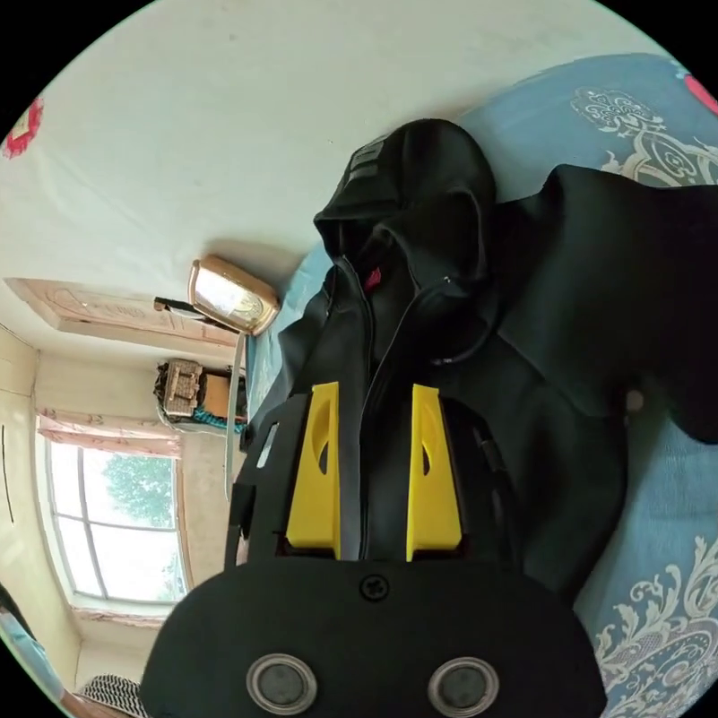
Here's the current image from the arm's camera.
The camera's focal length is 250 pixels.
1. Relative to the surface at (436, 498), how far back does the surface at (172, 347) sit?
A. 86.2 centimetres
B. 183.2 centimetres
C. 125.7 centimetres
B
2. What's the distance from my viewpoint to the surface at (423, 514)?
A. 3.7 centimetres
B. 5.9 centimetres
B
3. Give me the depth of the surface at (183, 420).
A. 99.9 centimetres
B. 211.7 centimetres
B
4. From where this photo was taken, how far away is the surface at (357, 586)?
A. 1.2 centimetres
B. 3.8 centimetres
C. 7.0 centimetres
D. 2.1 centimetres
B
5. The surface at (302, 579) — depth?
A. 30.7 centimetres
B. 4.0 centimetres
C. 7.8 centimetres
D. 15.5 centimetres
B
